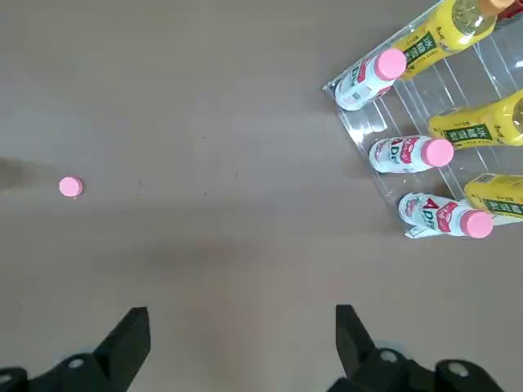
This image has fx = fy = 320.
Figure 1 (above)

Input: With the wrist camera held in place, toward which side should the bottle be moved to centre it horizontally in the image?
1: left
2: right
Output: 1
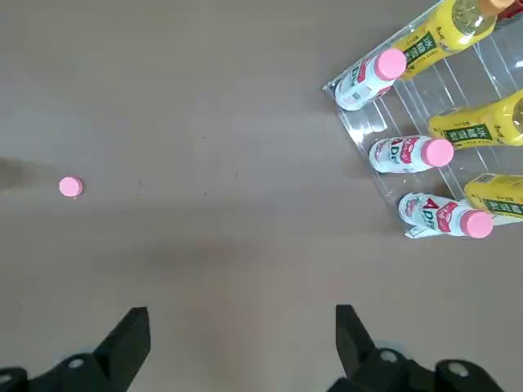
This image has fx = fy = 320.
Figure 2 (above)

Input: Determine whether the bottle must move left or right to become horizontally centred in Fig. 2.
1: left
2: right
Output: 1
